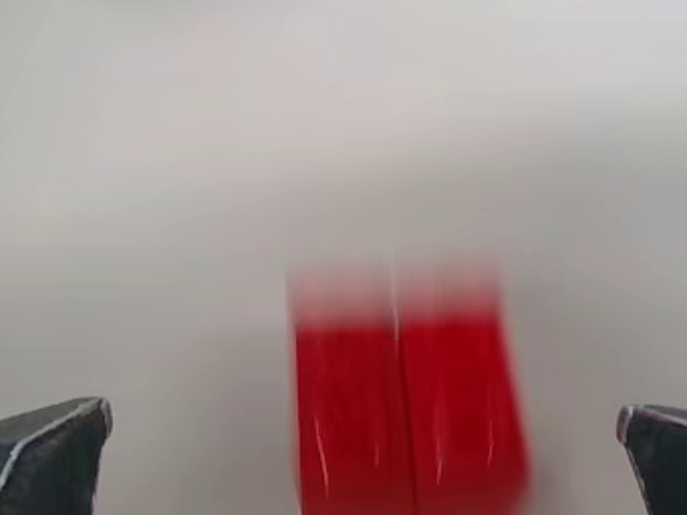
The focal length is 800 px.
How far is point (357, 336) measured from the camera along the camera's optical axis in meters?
0.110

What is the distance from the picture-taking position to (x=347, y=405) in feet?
0.346

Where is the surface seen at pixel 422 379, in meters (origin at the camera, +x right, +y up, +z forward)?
(0.011, -0.017, 0.108)

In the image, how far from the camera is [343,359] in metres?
0.108

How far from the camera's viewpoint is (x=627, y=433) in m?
0.099

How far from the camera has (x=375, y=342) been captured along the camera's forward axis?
11.0cm

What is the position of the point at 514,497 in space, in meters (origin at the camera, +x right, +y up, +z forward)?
(0.022, -0.031, 0.102)

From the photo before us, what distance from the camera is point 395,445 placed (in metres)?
0.103

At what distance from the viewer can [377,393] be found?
10.7cm

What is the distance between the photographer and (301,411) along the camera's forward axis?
0.105 metres

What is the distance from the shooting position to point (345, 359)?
0.109 metres
